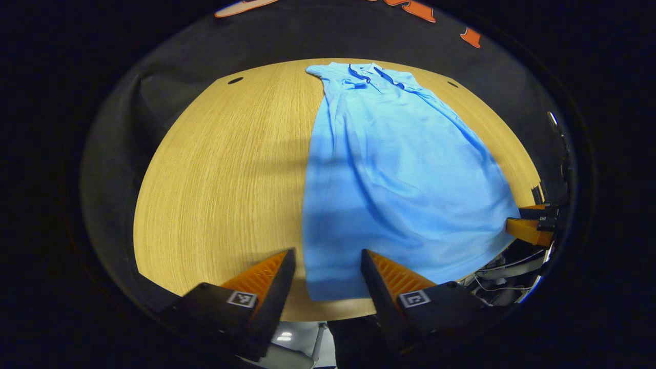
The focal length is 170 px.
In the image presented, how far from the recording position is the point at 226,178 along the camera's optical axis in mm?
190

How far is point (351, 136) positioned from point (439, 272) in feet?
0.720

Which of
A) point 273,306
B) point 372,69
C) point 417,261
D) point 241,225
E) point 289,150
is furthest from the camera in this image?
point 372,69

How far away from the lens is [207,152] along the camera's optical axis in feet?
0.705

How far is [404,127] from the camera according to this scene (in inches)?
8.90

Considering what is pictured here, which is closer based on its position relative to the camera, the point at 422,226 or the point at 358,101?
the point at 422,226

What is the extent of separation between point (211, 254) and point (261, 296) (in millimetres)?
124

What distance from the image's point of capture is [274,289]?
0.084m

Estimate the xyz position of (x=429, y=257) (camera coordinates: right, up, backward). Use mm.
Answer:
(106, -81, -134)

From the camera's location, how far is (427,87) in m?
0.328

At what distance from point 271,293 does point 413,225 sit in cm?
14.9

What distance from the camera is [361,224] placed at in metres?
0.160

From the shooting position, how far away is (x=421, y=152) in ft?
0.663

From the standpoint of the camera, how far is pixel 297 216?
0.168 m

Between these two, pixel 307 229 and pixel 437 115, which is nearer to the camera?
pixel 307 229

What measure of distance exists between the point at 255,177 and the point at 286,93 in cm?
23.6

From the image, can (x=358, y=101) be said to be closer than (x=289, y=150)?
No

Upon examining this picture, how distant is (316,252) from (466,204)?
0.668 ft

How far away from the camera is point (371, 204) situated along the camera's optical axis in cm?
16.8

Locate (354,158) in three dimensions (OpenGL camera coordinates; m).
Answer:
(0.032, 0.041, -0.190)

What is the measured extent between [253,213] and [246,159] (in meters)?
0.091

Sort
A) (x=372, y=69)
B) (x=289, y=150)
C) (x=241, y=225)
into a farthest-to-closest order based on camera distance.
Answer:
(x=372, y=69), (x=289, y=150), (x=241, y=225)

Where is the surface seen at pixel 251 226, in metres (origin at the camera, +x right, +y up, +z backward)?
(-0.084, -0.046, -0.162)
